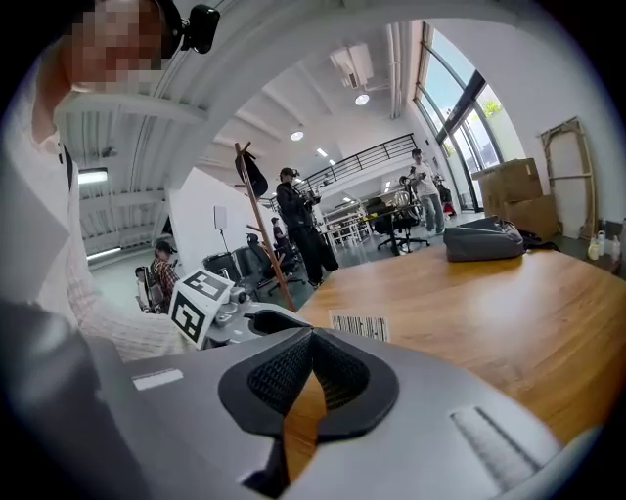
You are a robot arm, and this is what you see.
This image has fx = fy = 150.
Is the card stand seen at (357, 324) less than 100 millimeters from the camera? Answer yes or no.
No
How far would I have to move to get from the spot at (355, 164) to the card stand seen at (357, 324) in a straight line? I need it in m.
Best guess: 6.961 meters.
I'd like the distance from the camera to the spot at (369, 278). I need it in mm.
I'd say 647 millimeters.
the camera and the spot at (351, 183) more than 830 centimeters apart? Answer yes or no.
No
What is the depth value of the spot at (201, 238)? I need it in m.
It's 2.399 meters away.
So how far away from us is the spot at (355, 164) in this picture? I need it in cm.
Looks like 568.7 centimeters.
